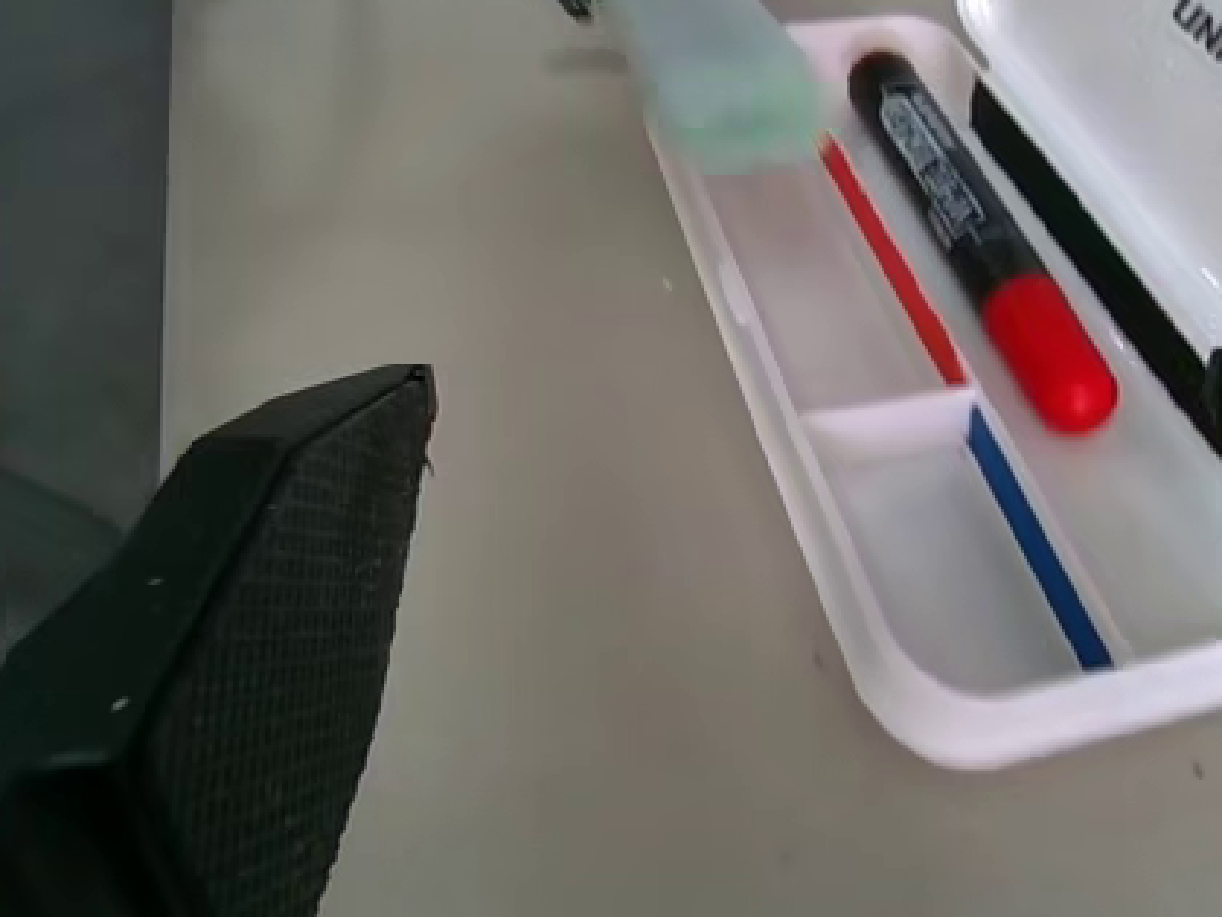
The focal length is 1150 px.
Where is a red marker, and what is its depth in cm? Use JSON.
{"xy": [1031, 321], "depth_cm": 24.2}
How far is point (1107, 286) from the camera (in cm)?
26.5
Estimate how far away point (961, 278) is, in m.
0.264
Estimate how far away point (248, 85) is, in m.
0.336
